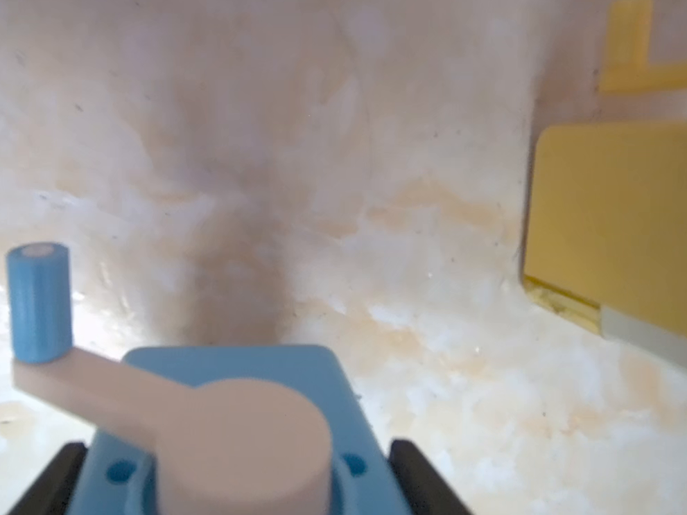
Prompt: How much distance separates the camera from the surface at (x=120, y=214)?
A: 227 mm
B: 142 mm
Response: B

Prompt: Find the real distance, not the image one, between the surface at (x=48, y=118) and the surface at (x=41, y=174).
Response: 17 mm.

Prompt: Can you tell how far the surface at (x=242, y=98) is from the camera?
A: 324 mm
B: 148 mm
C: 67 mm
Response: B

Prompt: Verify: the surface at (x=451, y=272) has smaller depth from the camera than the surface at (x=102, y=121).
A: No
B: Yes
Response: A

